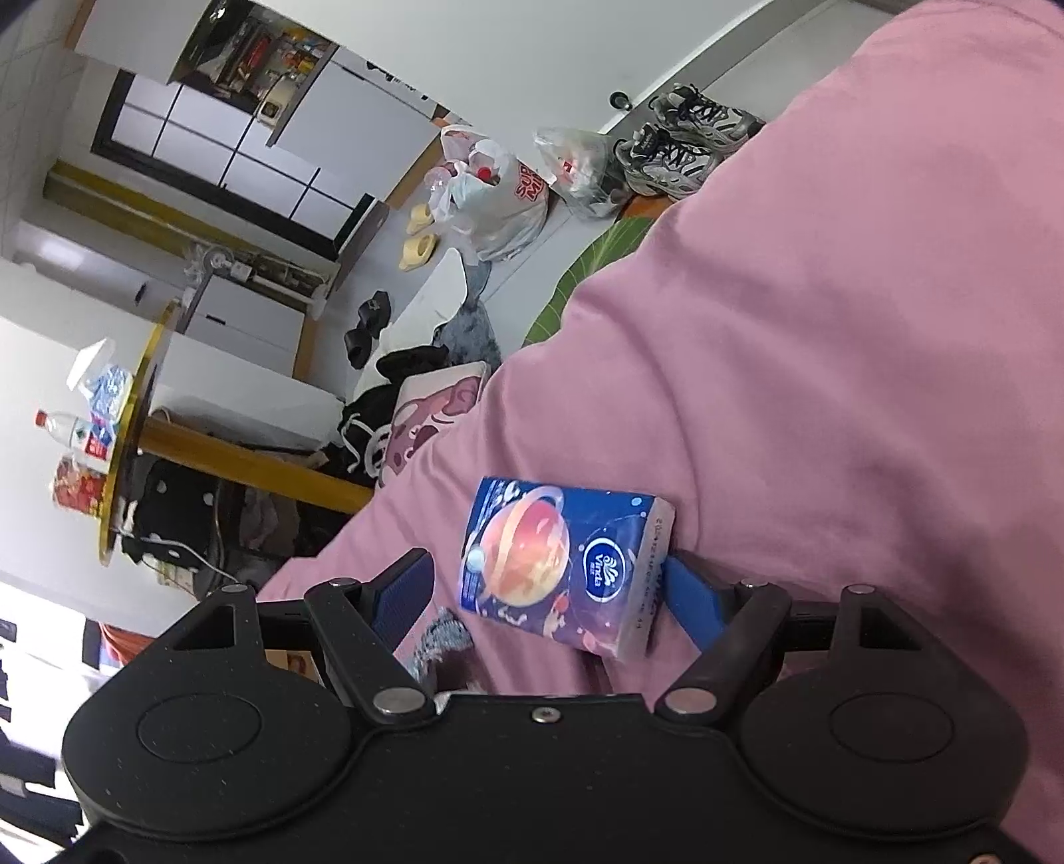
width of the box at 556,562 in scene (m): 0.048
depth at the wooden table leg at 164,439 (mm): 749
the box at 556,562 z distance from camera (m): 0.150
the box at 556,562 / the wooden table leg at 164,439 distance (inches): 37.5
